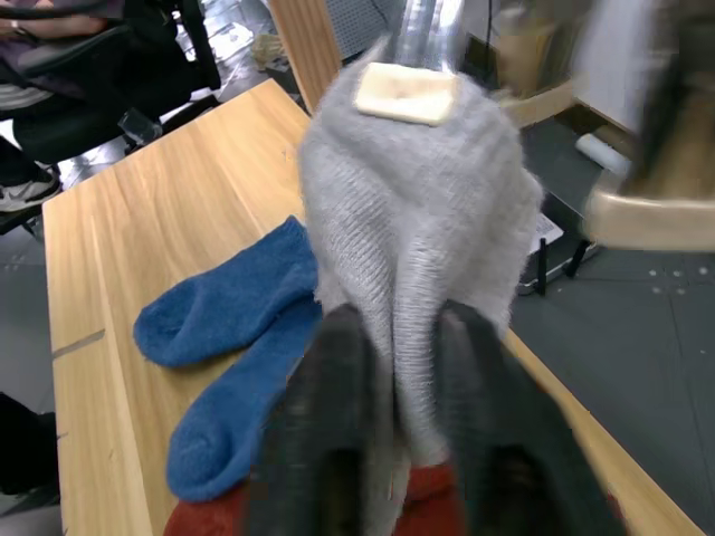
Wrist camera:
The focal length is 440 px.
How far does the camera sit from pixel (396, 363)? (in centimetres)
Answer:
8.9cm
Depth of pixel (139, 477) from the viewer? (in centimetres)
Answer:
26.2cm
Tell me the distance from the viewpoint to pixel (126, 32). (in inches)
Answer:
35.4in
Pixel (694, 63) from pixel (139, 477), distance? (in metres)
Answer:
0.332m
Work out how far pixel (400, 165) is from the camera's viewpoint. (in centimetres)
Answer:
9.7cm
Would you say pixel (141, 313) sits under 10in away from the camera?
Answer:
nope
